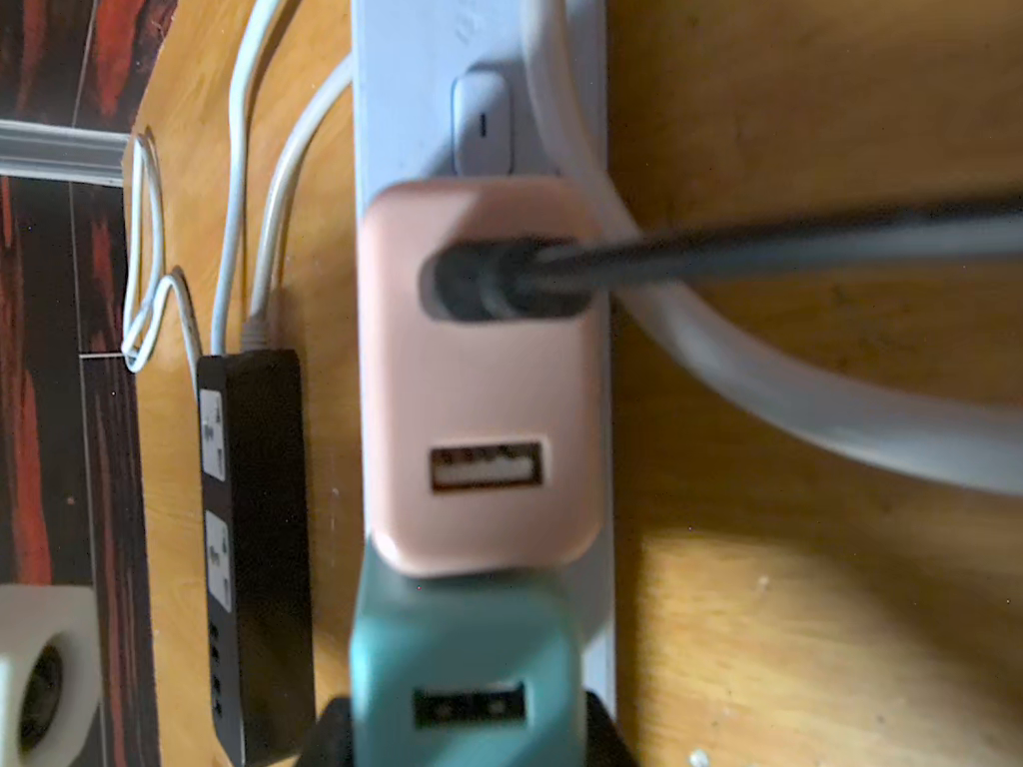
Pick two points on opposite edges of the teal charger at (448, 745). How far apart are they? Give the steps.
True span ~ 2.5 cm
Endpoints: (354, 748), (585, 741)
Span in the image = sqrt((585 - 354)**2 + (748 - 741)**2) = 231 px
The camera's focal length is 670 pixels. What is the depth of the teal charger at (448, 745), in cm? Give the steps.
Depth = focal length * true span / span in the image = 670 * 2.5 / 231 = 7.3 cm
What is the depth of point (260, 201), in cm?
30.5
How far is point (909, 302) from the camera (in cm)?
8.9
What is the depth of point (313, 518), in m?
0.269
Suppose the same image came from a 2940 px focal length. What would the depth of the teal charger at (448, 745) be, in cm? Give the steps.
Depth = focal length * true span / span in the image = 2940 * 2.5 / 231 = 31.8 cm
